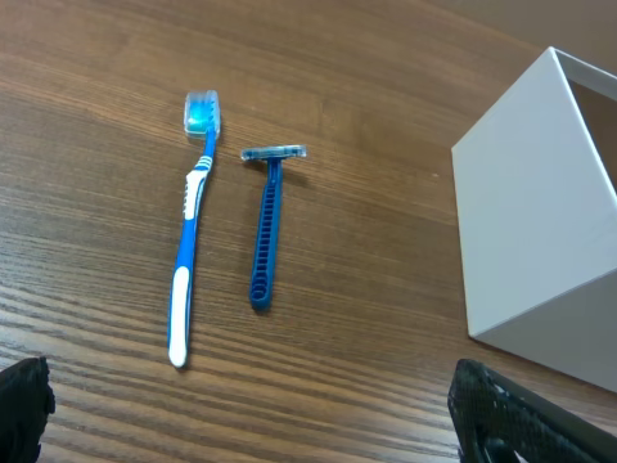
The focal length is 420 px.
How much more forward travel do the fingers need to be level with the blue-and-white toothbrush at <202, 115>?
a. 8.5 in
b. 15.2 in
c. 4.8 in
a.

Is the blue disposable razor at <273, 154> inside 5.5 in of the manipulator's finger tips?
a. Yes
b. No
b.

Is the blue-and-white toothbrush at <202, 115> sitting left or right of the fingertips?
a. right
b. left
b.

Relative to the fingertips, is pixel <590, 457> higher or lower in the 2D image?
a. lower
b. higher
a.

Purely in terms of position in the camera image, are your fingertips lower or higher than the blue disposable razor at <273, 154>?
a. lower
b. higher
a.

